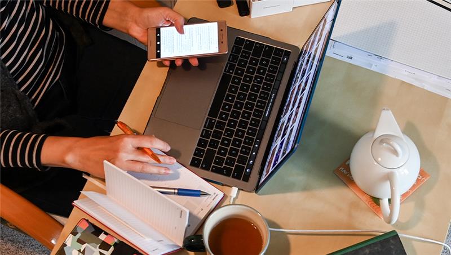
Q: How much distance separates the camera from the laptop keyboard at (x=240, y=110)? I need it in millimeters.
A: Around 1200 mm.
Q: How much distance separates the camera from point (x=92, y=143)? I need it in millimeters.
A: Around 1199 mm.
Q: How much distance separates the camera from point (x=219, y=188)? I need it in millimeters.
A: Around 1158 mm.
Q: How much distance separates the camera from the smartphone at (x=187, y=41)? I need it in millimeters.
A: Around 1231 mm.
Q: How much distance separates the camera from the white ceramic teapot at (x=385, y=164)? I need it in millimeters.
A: Around 1040 mm.
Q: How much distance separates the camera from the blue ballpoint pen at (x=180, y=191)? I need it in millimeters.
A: Around 1133 mm.
